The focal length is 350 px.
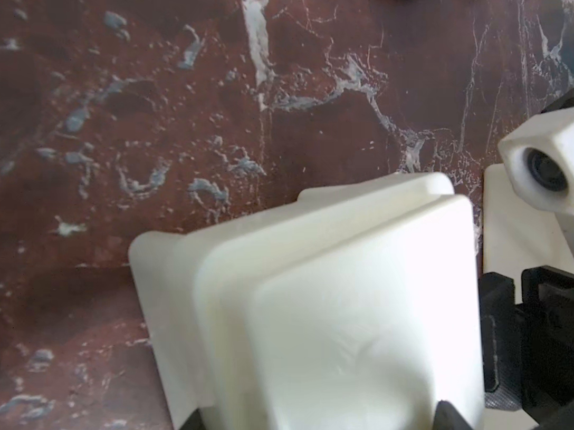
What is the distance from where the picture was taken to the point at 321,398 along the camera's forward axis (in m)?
0.08

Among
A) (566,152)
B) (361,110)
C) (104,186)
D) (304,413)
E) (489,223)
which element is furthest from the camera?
(489,223)

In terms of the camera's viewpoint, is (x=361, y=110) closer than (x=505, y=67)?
Yes

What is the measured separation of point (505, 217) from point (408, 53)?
0.470ft

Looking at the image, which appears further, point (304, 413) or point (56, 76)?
point (56, 76)

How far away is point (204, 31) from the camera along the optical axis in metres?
0.14

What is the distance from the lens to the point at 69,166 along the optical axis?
122 millimetres

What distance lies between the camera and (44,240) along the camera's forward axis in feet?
0.39

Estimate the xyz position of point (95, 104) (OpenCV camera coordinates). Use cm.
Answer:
(-6.3, -3.5, 12.5)

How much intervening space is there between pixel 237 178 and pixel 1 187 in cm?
7.6

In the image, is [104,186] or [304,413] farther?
[104,186]

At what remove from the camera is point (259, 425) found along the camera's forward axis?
0.07m

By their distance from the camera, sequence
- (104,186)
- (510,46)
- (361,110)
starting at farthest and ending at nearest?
(510,46) > (361,110) > (104,186)

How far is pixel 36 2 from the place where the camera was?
116mm

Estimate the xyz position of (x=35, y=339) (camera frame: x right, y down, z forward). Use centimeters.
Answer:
(-7.8, 3.6, 11.8)

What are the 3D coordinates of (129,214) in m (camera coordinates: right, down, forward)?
(-0.055, 0.000, 0.132)

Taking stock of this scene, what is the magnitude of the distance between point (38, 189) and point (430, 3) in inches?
9.47

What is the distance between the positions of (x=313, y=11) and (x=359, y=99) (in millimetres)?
47

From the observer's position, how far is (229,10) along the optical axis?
15.1 cm

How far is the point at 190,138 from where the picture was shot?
143 millimetres

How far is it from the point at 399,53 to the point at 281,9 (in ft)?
0.28

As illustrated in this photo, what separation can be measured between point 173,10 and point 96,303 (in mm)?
103

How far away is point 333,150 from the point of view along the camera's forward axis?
0.18m
